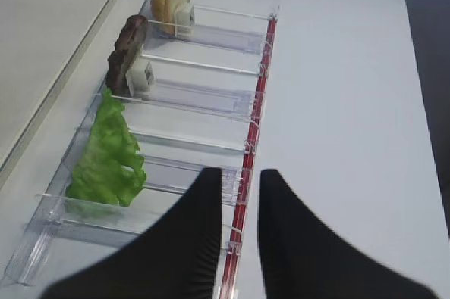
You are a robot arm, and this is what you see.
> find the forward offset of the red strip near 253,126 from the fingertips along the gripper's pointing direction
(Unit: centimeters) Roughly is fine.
28 centimeters
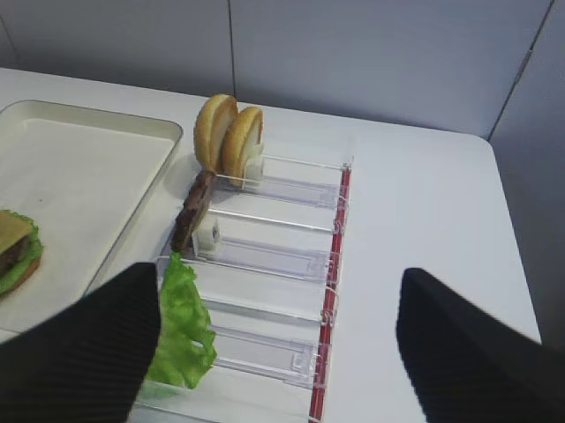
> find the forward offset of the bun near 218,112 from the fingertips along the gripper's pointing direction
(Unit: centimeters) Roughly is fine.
37 centimeters
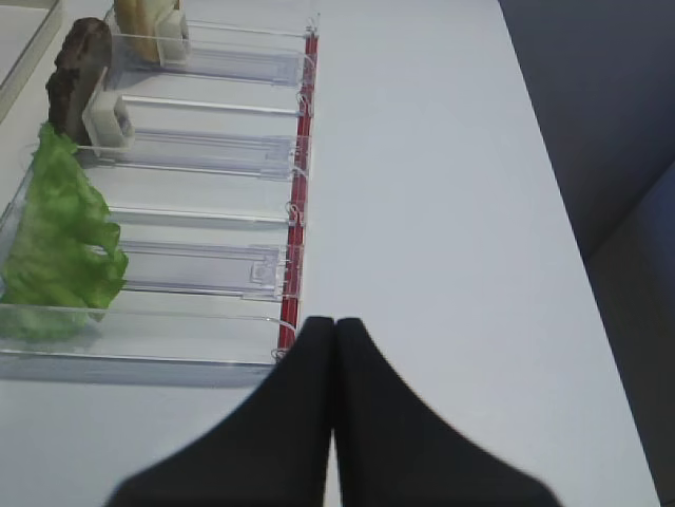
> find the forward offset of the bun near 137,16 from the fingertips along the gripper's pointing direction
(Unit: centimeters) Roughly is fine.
32 centimeters
